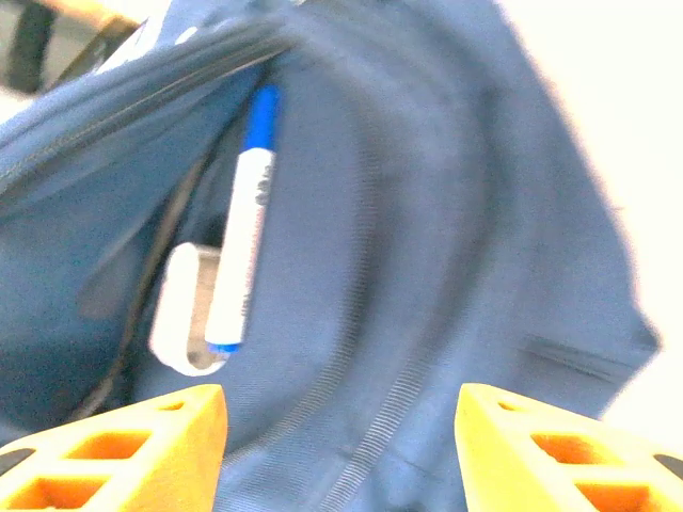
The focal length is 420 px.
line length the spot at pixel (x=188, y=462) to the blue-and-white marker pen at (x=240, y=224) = 15.6 centimeters.
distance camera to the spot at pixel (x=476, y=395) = 8.2 centimeters.
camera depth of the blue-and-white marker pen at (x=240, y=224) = 22.0 centimeters.
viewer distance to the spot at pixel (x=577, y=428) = 6.9 centimeters.
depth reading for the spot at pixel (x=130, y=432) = 7.2 centimeters.
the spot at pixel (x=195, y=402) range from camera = 8.2 centimeters.
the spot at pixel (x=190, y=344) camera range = 21.3 centimeters.
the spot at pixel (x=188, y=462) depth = 7.6 centimeters.
